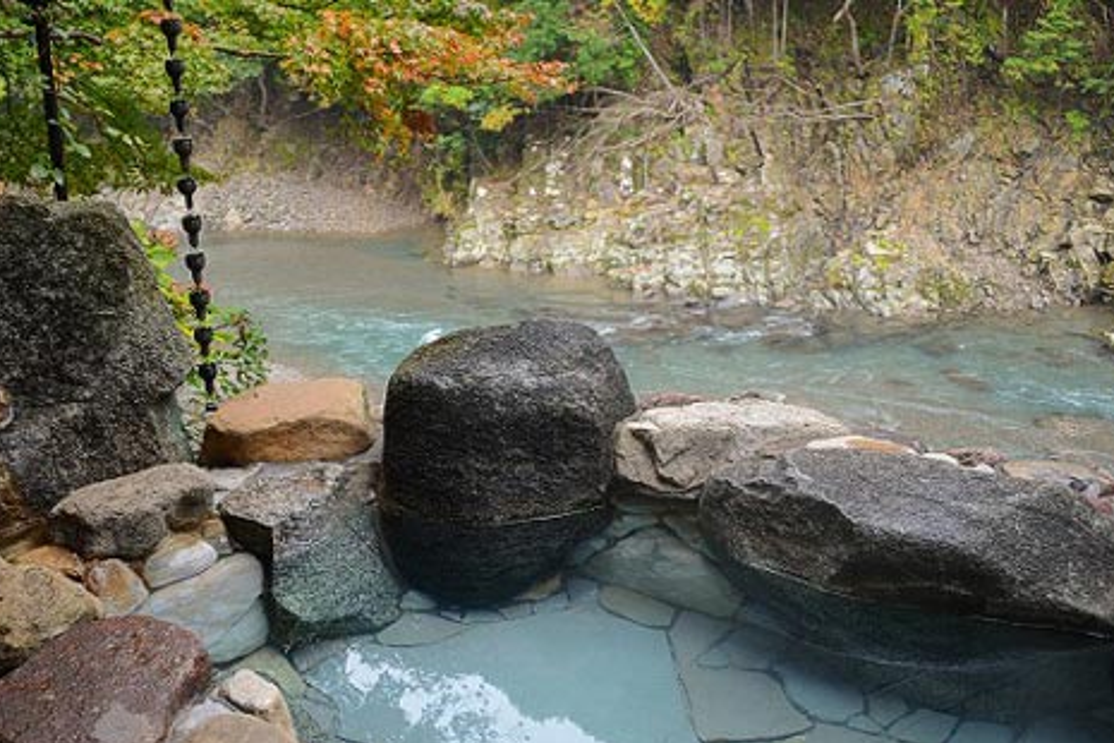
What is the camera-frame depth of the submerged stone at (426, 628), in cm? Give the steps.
Opposite edges: (382, 630), (463, 630)
Physical size across the line of sight ≈ 28.7 cm
Size in the image = 463 - 382 = 81 px
Focal length ≈ 940 px
Distance = focal length × physical size / size in the image = 940 × 28.7 / 81 = 333.1 cm
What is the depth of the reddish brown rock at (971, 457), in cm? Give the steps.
Opposite edges: (946, 454), (1006, 458)
Physical size across the line of sight ≈ 23.2 cm
Size in the image = √((1006 - 946)² + (458 - 454)²) = 60 px
Distance = focal length × physical size / size in the image = 940 × 23.2 / 60 = 363.5 cm
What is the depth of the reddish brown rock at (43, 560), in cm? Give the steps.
Opposite edges: (12, 554), (83, 575)
Physical size across the line of sight ≈ 24.2 cm
Size in the image = √((83 - 12)² + (575 - 554)²) = 74 px
Distance = focal length × physical size / size in the image = 940 × 24.2 / 74 = 307.4 cm
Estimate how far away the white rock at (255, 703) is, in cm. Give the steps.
Opposite edges: (218, 688), (297, 732)
Physical size across the line of sight ≈ 25.2 cm
Size in the image = √((297 - 218)² + (732 - 688)²) = 90 px
Distance = focal length × physical size / size in the image = 940 × 25.2 / 90 = 263.2 cm
